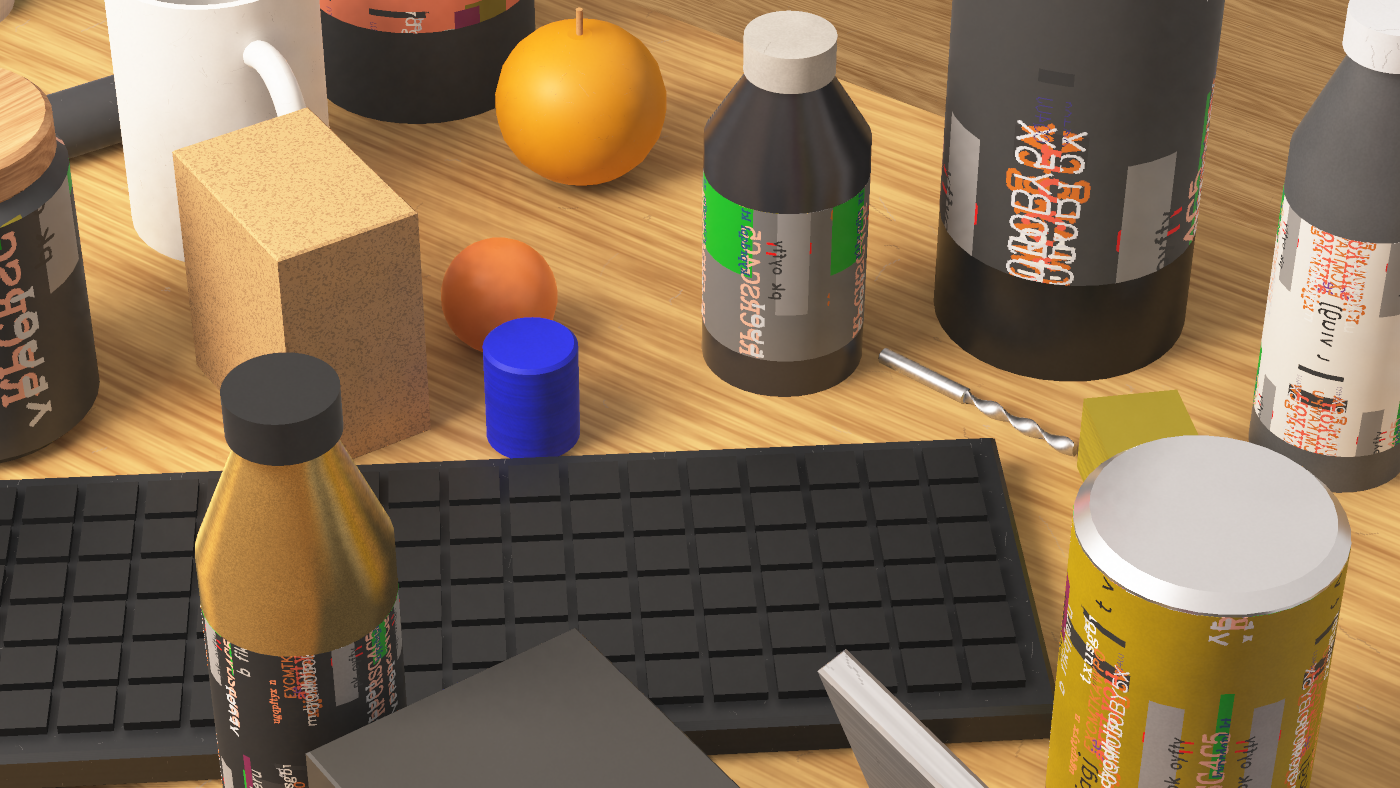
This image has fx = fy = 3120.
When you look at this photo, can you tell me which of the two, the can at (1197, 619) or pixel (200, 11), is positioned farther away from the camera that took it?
Pixel (200, 11)
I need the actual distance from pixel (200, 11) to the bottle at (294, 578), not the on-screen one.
About 319 mm
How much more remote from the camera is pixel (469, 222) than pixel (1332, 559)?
About 315 mm
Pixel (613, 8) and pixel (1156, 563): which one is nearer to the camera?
Pixel (1156, 563)
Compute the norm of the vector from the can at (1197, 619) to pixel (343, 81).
About 495 mm
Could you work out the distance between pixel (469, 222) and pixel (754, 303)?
About 148 mm
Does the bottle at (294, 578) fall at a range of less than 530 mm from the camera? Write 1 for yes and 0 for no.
0
